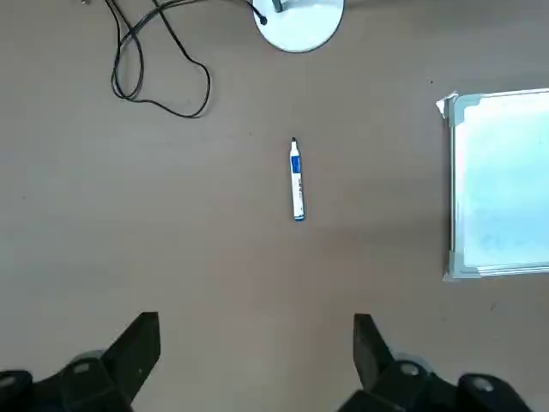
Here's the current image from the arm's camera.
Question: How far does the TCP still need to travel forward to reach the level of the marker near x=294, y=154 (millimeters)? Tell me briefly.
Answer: The approach depth from the fingertips to the marker near x=294, y=154 is about 398 mm.

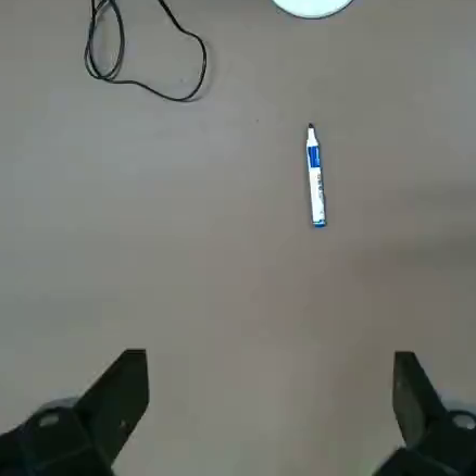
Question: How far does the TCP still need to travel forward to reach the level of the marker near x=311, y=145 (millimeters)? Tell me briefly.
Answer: The approach depth from the fingertips to the marker near x=311, y=145 is about 411 mm.

